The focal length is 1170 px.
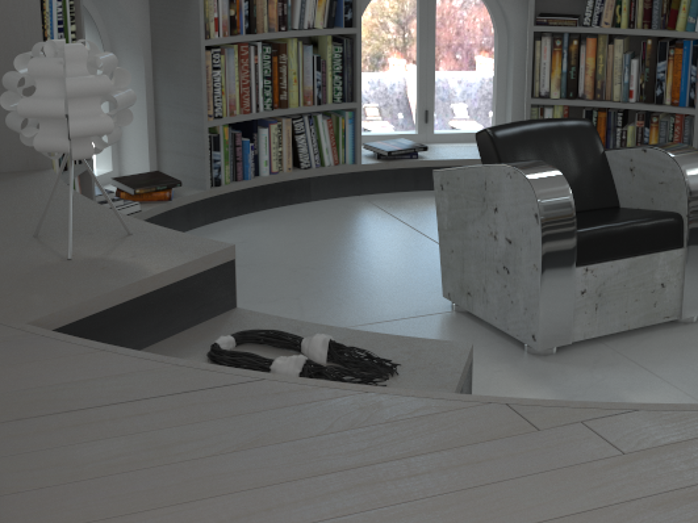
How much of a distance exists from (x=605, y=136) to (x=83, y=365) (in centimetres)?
451

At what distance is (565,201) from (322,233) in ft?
6.07

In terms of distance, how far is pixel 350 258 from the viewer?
5.23 m

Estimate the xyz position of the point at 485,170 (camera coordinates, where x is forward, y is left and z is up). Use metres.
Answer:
(4.21, -0.50, 0.33)

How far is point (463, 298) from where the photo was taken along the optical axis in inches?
176

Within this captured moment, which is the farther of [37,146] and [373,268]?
[373,268]

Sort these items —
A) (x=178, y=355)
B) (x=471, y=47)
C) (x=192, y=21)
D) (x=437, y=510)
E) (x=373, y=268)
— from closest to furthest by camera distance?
1. (x=437, y=510)
2. (x=178, y=355)
3. (x=373, y=268)
4. (x=192, y=21)
5. (x=471, y=47)

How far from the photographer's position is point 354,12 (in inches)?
237

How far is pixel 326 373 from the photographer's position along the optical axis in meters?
2.61

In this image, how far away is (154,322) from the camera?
2.84 m

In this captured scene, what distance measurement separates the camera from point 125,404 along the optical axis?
211 cm

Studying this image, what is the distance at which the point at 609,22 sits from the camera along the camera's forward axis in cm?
607

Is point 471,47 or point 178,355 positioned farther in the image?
point 471,47

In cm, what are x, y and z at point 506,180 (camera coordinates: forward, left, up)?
(409, -56, 29)

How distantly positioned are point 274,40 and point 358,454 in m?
4.37

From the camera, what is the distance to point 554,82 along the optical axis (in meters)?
6.22

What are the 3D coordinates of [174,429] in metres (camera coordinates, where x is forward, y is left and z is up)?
(2.02, 0.30, -0.29)

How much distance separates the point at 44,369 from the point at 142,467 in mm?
475

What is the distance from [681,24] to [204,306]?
151 inches

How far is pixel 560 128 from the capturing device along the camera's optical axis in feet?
15.1

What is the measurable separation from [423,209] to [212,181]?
110 cm

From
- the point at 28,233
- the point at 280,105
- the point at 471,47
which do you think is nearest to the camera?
the point at 28,233

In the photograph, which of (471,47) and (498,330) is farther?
(471,47)
